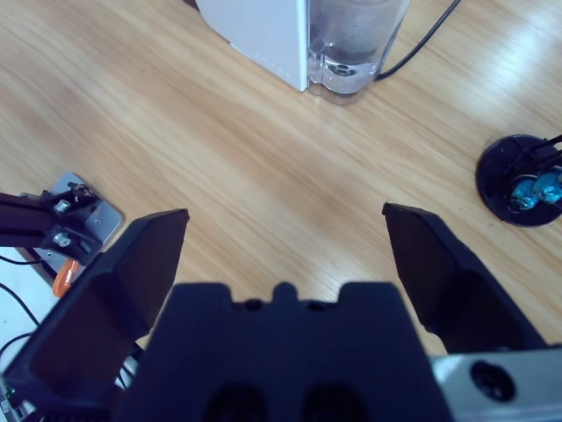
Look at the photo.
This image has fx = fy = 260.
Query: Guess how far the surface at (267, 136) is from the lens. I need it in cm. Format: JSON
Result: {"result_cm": 33.9}
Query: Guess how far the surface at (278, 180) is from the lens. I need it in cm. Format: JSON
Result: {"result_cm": 33.1}
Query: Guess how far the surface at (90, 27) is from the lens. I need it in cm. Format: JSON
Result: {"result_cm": 38.0}
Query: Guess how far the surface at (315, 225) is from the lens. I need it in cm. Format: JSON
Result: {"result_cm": 32.1}
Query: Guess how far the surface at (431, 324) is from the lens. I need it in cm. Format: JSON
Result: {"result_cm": 8.6}
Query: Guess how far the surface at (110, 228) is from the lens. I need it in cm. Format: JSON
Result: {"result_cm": 33.2}
